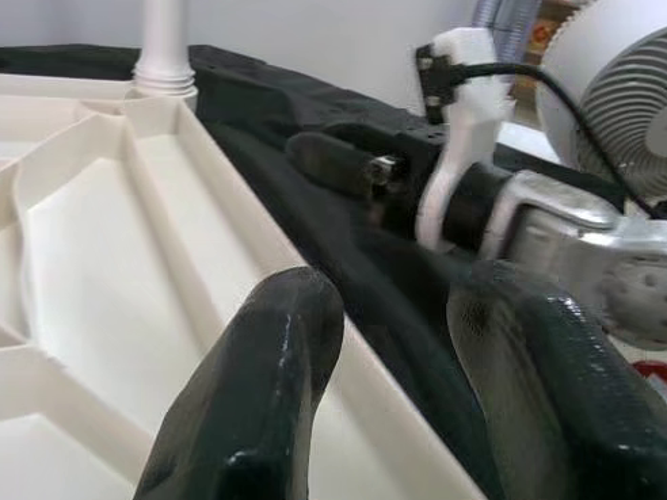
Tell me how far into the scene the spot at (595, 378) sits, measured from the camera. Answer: 6.1 centimetres
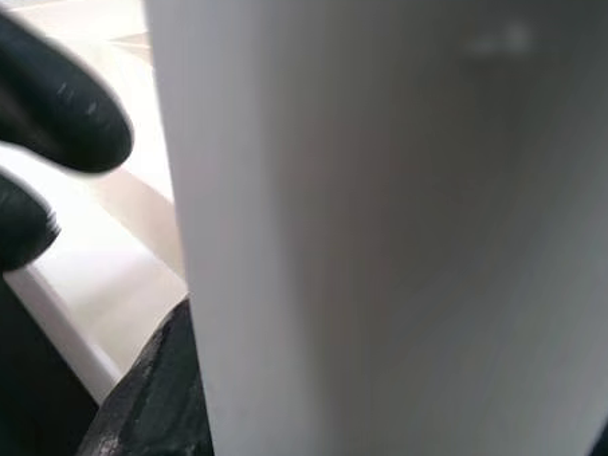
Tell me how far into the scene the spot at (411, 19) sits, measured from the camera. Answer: 4.2 centimetres
